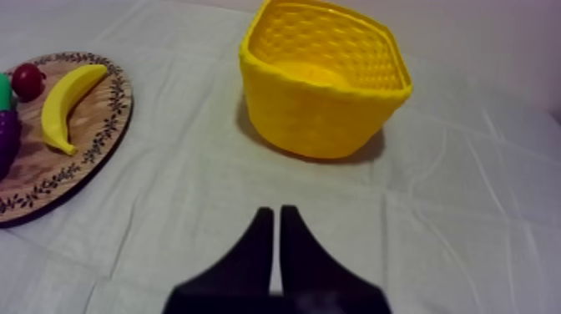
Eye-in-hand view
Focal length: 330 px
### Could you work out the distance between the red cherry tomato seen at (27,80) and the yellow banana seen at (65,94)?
approximately 8.6 centimeters

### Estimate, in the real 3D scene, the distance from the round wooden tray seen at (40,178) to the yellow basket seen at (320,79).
approximately 39.0 centimeters

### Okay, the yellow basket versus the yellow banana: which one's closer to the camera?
the yellow banana

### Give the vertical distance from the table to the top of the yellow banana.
approximately 3.7 centimeters

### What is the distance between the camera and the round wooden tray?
approximately 26.3 centimeters

